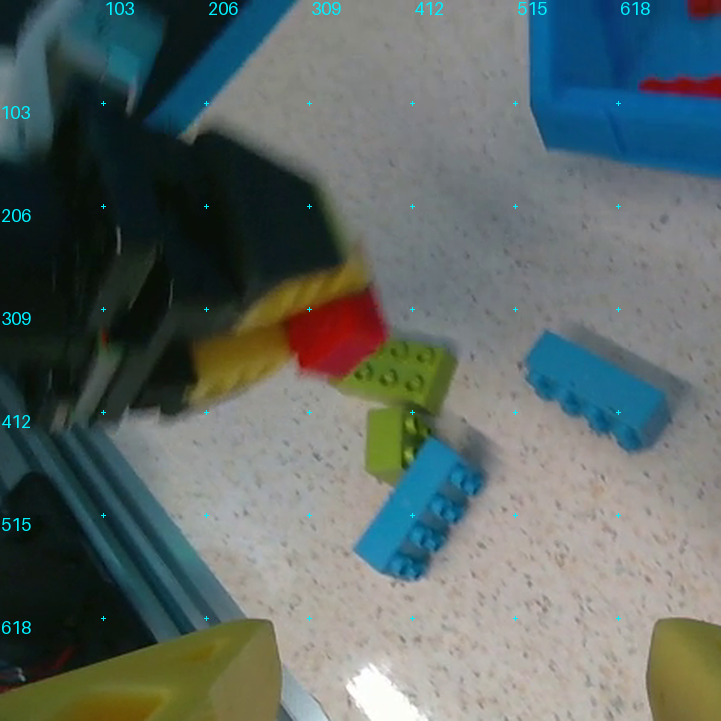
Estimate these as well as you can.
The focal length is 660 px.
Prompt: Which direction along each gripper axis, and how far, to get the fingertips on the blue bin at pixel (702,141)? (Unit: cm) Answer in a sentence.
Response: My fingers reach the blue bin at pixel (702,141) once I move 10.9 centimetres to the right, 5.1 centimetres up and 24.6 centimetres forward.

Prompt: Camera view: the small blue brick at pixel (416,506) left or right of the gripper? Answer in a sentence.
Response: Compared with the jaws, the small blue brick at pixel (416,506) is off to the left.

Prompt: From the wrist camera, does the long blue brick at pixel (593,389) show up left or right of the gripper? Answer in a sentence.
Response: To grasp the long blue brick at pixel (593,389), the jaws have to slide right.

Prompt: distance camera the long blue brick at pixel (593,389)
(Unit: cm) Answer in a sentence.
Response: From the lens, the long blue brick at pixel (593,389) is about 28.1 centimetres away.

